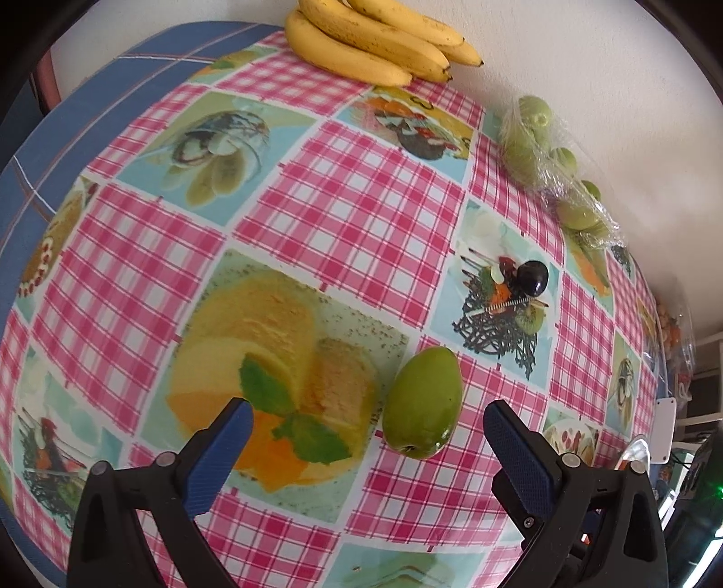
[request] Pixel x=382, y=133 and pixel x=581, y=166: which one is nearer to the camera?
[reply] pixel x=382, y=133
[request] Check if pixel x=158, y=197 is closer to camera than pixel x=133, y=385.
[reply] nope
[request] How far is pixel x=133, y=385 to pixel x=602, y=324?
[reply] ~410 mm
